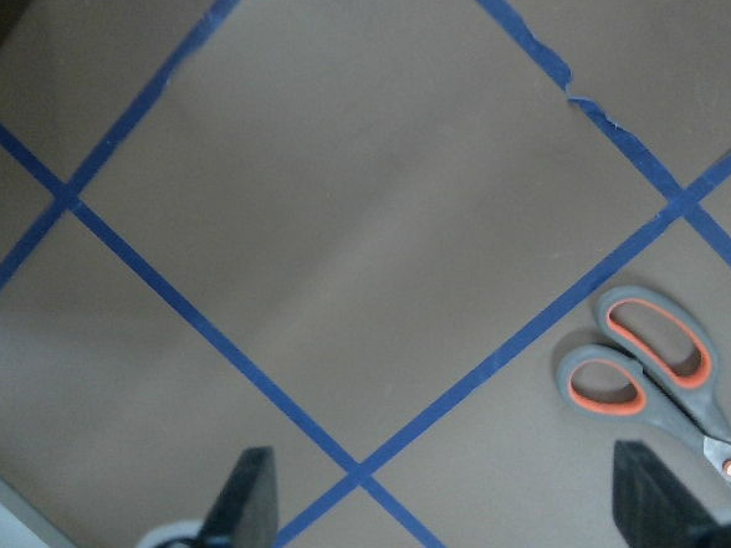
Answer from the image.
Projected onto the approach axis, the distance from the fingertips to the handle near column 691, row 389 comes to 14.1 centimetres.
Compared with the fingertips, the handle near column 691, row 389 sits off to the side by 14.1 centimetres right.
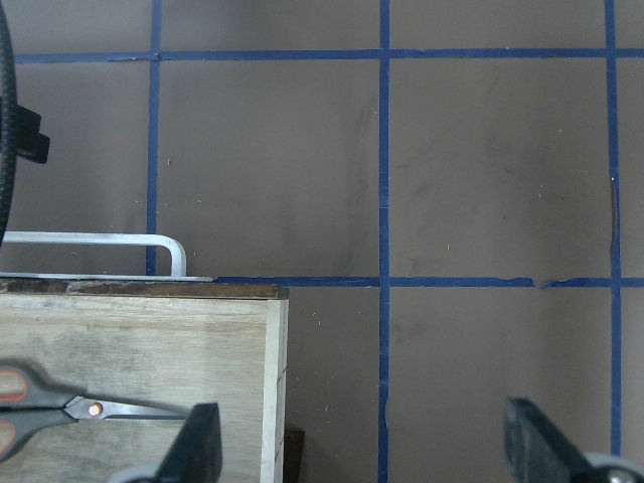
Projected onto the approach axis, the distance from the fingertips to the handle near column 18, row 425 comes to 18.0 centimetres.
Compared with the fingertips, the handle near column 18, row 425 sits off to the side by 24.6 centimetres left.
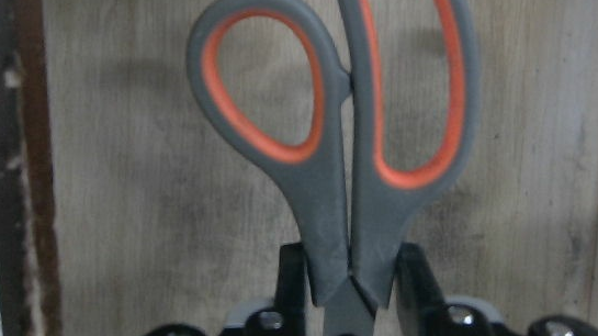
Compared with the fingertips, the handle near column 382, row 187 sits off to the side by 0.8 centimetres right.
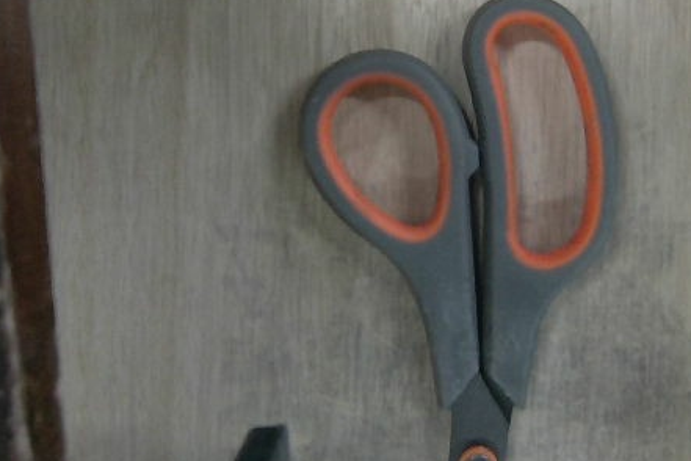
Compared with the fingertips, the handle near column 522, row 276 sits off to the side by 0.8 centimetres right.
